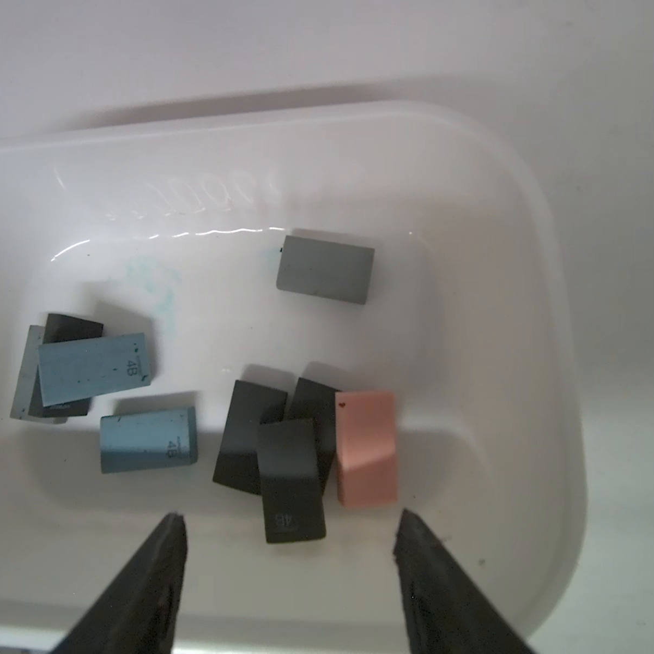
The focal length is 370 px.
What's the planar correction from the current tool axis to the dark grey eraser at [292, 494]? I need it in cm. Move 0.1 cm right and 4.4 cm down.
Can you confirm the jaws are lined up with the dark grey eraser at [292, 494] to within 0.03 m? No
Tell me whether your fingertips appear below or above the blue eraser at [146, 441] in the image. The fingertips appear below the blue eraser at [146, 441] in the image.
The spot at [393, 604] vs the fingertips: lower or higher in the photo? In the photo, the spot at [393, 604] appears lower than the fingertips.
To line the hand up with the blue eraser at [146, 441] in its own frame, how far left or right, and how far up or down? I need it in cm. The gripper should go 6.8 cm left and 3.7 cm down.
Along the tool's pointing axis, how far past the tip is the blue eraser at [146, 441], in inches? The blue eraser at [146, 441]: 2.7 in.
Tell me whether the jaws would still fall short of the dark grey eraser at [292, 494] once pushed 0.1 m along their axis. No
